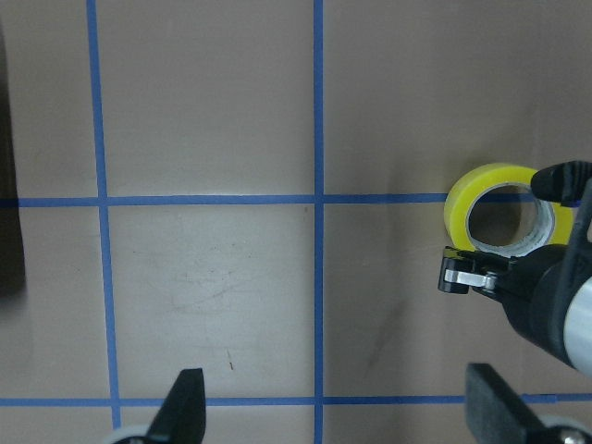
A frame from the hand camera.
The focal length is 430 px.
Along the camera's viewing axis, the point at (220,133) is 18.3 in out.
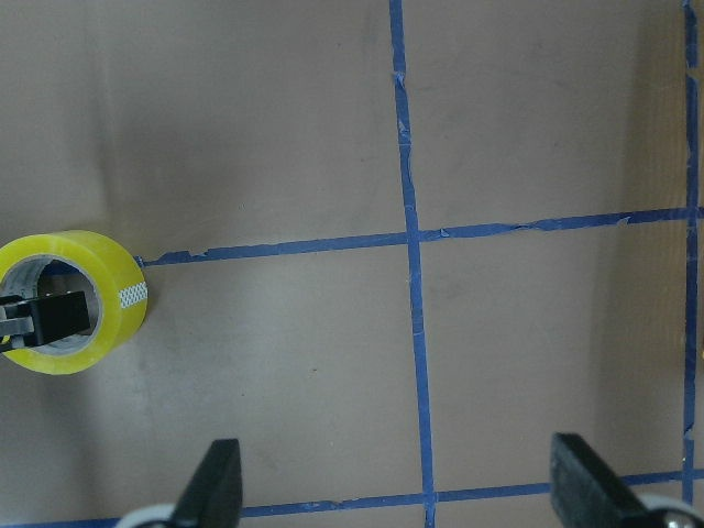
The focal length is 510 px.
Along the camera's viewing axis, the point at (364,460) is 17.9 in out.
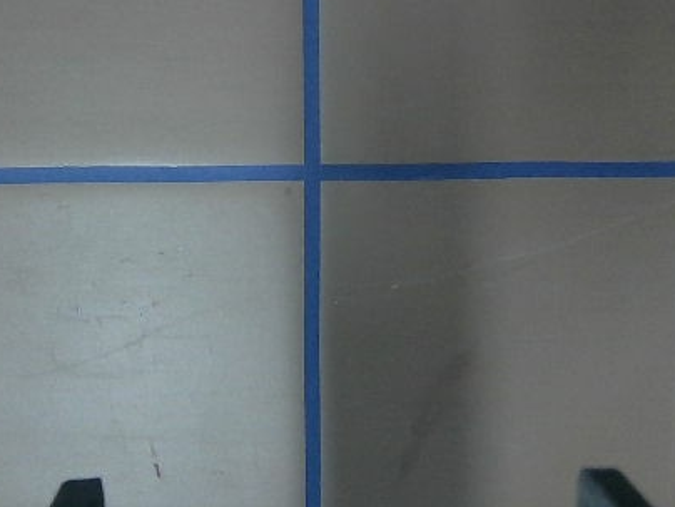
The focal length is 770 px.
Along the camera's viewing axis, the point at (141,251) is 18.9 in out.
